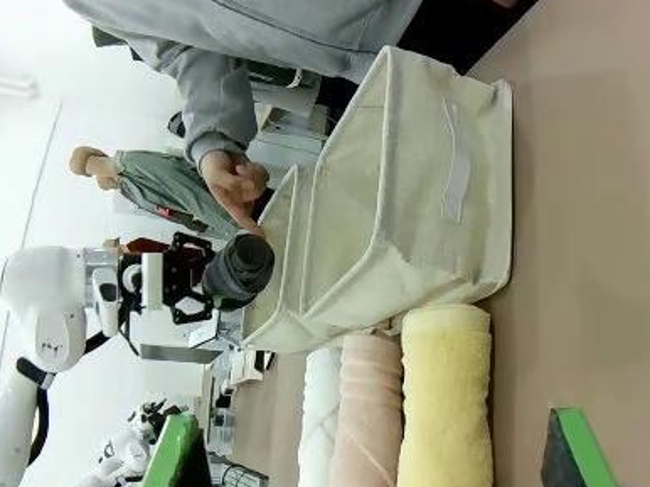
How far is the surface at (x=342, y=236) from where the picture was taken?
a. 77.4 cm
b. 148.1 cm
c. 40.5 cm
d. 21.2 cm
a
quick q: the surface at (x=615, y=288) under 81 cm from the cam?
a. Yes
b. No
a
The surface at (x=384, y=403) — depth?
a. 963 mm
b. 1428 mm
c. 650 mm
c
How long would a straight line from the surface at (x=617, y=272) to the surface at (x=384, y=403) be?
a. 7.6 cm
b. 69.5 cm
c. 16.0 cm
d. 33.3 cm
d
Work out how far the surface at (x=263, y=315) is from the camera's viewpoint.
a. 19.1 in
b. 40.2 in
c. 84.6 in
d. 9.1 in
b
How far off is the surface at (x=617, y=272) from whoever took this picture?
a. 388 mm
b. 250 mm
a
